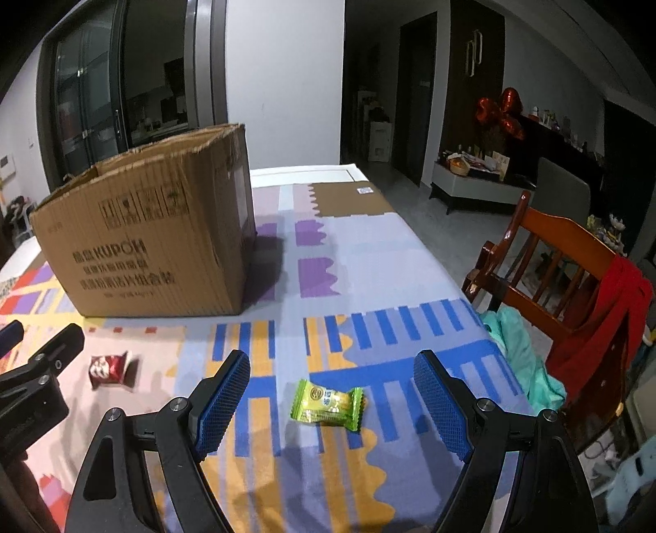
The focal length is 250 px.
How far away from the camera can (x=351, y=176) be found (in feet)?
1.752

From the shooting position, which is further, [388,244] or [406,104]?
[406,104]

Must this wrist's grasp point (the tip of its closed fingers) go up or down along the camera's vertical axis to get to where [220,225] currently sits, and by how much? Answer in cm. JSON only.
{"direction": "up", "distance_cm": 7.8}

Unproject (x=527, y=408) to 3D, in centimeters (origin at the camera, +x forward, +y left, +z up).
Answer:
(14.6, -16.4, -10.6)

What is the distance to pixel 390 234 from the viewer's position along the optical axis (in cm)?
33.1

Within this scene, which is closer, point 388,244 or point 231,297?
point 231,297

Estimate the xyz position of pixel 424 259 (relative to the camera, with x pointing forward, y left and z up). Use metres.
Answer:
(0.291, -0.112, 0.028)

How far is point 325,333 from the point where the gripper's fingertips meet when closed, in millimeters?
82

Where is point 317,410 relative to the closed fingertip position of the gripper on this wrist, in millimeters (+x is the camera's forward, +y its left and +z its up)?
(21, 11, -47)

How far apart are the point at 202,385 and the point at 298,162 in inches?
54.21

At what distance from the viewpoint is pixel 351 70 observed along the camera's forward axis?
2.776 meters

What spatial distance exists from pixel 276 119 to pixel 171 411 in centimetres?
135.9

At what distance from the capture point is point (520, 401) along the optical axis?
151 mm

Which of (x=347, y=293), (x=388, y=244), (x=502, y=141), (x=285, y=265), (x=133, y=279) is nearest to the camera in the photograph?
(x=133, y=279)

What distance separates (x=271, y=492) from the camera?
113 millimetres

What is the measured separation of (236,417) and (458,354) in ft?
0.598

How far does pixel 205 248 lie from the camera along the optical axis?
16.5 centimetres

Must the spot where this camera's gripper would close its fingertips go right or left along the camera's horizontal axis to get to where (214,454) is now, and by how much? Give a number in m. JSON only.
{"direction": "left", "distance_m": 0.080}

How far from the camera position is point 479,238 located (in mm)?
1777

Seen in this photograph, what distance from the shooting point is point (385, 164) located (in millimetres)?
3177

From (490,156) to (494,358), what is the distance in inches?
102.21

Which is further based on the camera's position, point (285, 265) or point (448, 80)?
point (448, 80)

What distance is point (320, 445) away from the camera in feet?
0.461

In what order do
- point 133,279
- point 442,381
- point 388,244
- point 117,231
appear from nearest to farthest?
point 442,381 < point 117,231 < point 133,279 < point 388,244

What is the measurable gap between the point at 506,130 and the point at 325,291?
2.473 metres

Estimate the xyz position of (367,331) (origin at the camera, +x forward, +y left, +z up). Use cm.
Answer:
(21.3, -3.0, -4.2)
